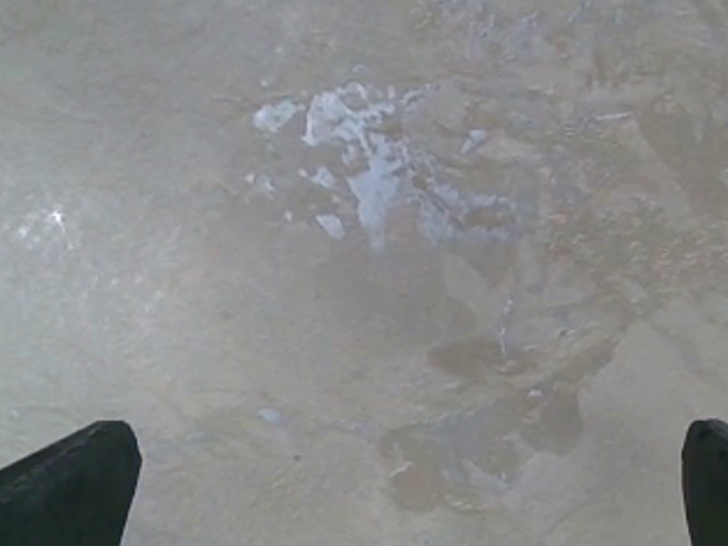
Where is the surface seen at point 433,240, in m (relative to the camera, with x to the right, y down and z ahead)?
(0.020, -0.009, 0.249)

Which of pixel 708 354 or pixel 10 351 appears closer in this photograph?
pixel 10 351

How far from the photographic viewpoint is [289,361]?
242 millimetres

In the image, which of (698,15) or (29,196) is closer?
(29,196)

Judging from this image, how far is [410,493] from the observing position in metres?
0.244

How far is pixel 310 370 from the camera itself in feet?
0.796

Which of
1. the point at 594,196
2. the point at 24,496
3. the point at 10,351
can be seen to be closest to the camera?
the point at 24,496

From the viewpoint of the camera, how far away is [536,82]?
25.5cm

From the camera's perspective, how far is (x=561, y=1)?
25.7 cm

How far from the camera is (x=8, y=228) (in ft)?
0.770

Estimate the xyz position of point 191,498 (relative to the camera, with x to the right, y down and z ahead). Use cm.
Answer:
(-4.4, 5.8, 23.7)

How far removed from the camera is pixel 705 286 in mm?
259

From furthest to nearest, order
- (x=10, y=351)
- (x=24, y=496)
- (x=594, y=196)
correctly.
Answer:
(x=594, y=196), (x=10, y=351), (x=24, y=496)

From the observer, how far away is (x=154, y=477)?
23.6 centimetres

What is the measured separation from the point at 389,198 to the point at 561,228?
0.164 ft

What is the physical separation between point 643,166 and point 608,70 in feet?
0.097

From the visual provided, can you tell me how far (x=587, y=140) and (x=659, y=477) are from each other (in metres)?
0.100

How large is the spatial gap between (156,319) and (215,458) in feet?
0.128

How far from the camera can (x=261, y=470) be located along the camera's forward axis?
24.0 centimetres

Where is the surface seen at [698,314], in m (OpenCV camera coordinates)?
(0.099, 0.012, 0.258)

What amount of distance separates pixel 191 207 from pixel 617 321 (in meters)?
0.122

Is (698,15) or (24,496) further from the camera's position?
(698,15)

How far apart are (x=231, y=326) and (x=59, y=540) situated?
0.121 metres
